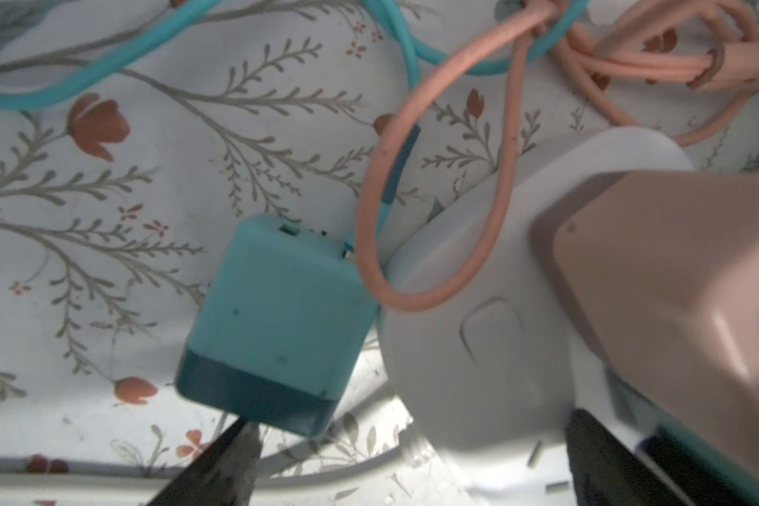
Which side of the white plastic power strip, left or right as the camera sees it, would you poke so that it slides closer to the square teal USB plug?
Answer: right
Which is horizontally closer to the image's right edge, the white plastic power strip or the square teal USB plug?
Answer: the white plastic power strip
